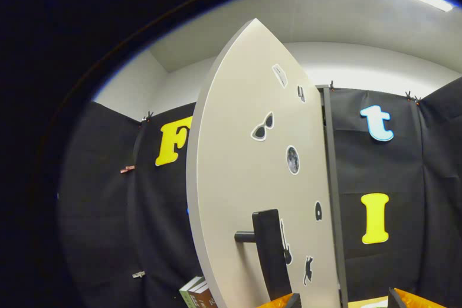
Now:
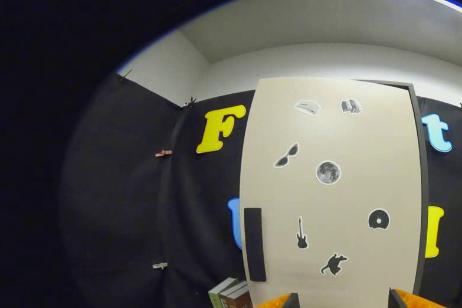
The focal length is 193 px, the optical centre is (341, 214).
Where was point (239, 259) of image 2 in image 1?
hidden
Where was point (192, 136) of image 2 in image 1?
[150, 149]
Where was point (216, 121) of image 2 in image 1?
[170, 133]
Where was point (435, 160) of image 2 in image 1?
[376, 149]
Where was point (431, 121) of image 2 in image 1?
[371, 112]
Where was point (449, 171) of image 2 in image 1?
[392, 159]
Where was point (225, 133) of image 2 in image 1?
[179, 144]
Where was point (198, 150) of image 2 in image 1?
[157, 163]
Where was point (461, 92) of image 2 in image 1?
[409, 82]
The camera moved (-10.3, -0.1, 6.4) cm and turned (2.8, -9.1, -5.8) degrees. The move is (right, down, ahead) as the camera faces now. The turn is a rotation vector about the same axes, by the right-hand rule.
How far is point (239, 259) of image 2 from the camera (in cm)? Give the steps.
Same point in image 1: hidden, so can't triangulate
Depth ~ 73.3 cm
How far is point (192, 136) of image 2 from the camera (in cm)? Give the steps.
Same point in image 1: (150, 149)
Lens distortion: too large to triangulate
Depth ~ 67.1 cm
